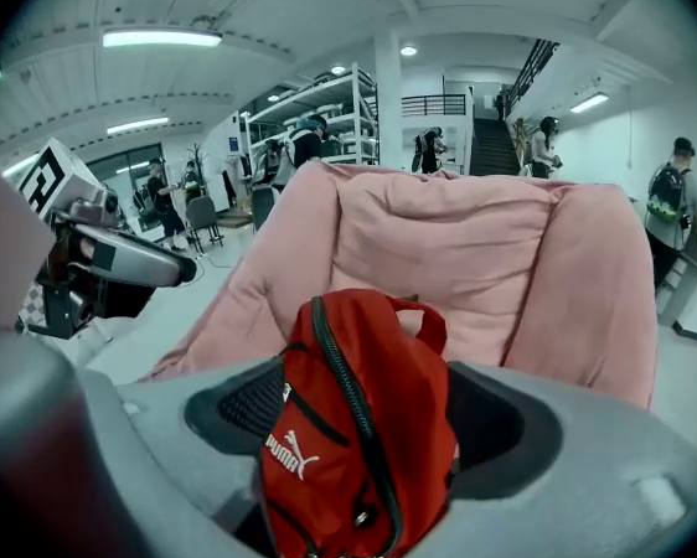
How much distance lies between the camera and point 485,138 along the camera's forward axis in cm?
349.6

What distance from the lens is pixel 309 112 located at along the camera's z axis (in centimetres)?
204.6

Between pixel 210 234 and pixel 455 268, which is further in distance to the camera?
pixel 210 234

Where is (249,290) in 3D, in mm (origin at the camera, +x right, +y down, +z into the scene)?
(-188, 23, 340)

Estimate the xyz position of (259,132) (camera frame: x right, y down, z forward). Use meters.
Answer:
(-1.523, -2.438, 2.508)

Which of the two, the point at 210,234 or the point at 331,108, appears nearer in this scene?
the point at 331,108

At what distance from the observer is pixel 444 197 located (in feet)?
0.811

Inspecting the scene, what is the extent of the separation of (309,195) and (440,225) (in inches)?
10.59

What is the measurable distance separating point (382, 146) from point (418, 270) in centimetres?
227.6

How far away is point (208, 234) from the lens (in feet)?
10.889

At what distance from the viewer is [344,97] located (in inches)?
65.84

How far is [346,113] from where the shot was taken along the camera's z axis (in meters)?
1.650

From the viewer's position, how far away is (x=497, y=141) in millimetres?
3330

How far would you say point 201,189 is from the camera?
275.9 centimetres

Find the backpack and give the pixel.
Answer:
[357, 391]

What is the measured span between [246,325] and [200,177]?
3868 millimetres

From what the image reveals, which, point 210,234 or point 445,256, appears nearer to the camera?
point 445,256

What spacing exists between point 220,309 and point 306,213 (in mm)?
253
